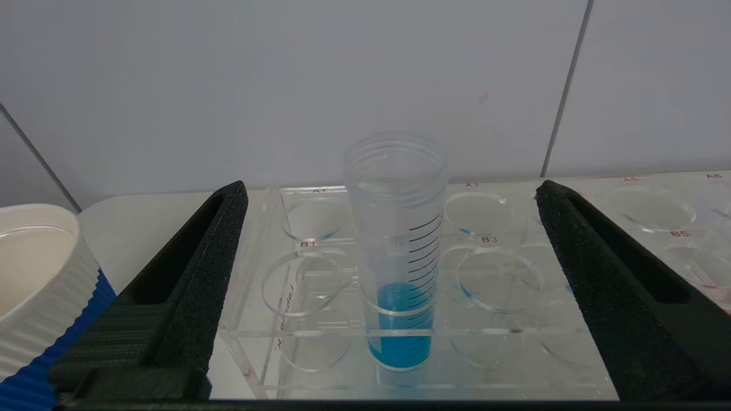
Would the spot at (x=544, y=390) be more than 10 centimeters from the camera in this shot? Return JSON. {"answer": true}
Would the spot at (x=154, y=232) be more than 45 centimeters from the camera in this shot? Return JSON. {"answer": false}
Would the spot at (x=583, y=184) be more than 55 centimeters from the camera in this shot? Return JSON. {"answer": false}
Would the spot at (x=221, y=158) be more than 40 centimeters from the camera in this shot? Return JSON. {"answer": false}
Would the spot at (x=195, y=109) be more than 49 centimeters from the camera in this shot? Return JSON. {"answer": false}
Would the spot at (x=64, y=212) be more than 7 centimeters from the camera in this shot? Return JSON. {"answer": true}
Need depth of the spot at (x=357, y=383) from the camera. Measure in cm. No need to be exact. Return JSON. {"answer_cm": 19}
